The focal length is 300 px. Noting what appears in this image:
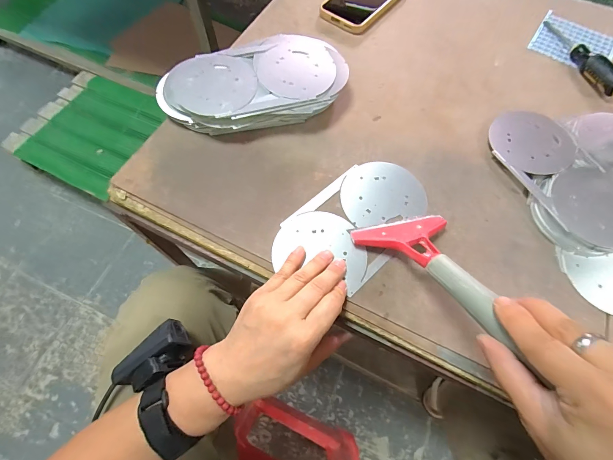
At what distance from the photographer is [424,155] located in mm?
363

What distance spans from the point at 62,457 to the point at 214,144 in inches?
12.94

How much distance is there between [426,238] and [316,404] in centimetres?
82.6

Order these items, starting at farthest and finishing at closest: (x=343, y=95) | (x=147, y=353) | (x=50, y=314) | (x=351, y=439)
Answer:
(x=50, y=314)
(x=351, y=439)
(x=343, y=95)
(x=147, y=353)

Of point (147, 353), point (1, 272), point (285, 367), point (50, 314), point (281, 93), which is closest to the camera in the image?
point (285, 367)

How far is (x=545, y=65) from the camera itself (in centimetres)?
43.6

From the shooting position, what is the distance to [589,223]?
32.1 cm

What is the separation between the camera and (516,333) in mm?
185

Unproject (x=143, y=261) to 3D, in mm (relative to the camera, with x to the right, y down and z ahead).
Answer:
(-629, 120, 1154)

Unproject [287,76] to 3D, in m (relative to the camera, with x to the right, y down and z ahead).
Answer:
(-0.023, -0.184, 0.361)

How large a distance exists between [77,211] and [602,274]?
158.1 cm

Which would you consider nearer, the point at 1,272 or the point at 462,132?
the point at 462,132

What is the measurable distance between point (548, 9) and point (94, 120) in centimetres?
149.2

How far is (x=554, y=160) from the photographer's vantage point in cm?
35.1

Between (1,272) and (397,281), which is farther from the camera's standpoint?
(1,272)

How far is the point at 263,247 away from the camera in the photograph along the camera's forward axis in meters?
0.310

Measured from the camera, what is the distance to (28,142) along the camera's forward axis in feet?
3.840

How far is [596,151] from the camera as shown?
36.1cm

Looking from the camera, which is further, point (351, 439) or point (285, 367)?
point (351, 439)

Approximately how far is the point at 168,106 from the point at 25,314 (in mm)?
1164

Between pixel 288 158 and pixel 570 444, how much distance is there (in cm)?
31.6

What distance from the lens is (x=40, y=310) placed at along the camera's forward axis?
1039mm

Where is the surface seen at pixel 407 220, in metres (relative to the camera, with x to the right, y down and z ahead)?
(0.109, -0.010, 0.325)
